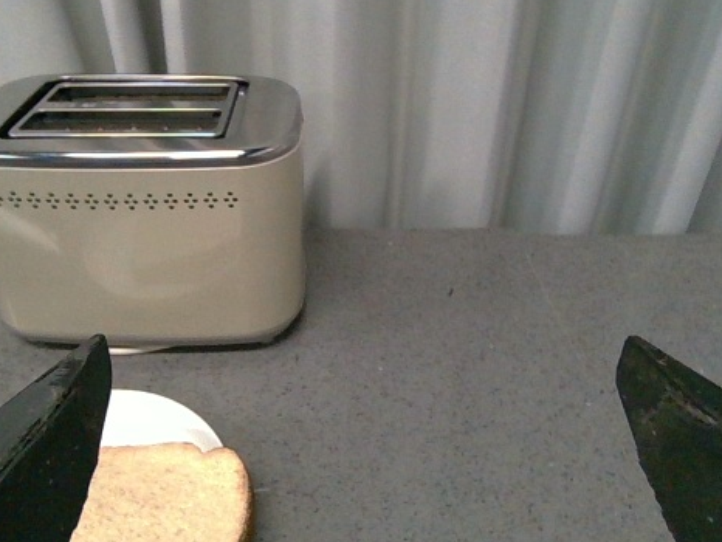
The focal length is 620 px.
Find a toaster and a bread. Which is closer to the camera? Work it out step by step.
Toaster: pixel (137, 223), depth ~ 42.6 cm
Bread: pixel (161, 508), depth ~ 35.8 cm
Depths: 35.8 < 42.6
Closer to the camera: bread
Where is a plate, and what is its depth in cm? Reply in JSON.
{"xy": [155, 420], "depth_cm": 42.7}
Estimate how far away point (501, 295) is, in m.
0.561
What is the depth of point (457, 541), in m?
0.363
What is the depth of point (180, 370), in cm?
48.5
